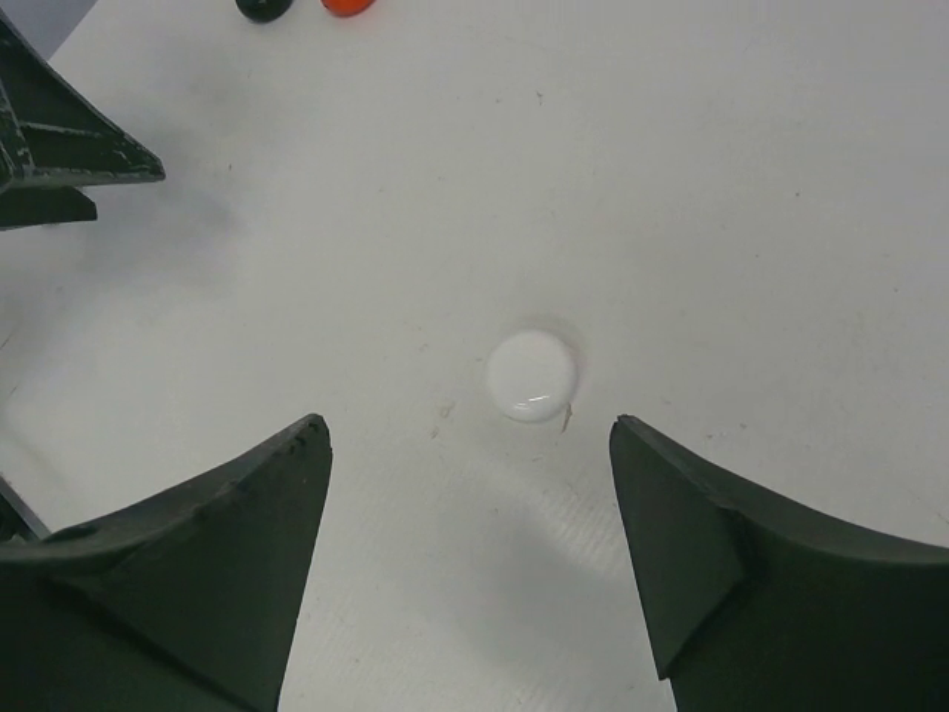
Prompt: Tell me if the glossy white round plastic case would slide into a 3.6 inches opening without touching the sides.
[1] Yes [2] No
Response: [1] Yes

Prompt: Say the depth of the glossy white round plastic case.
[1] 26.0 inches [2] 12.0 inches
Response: [2] 12.0 inches

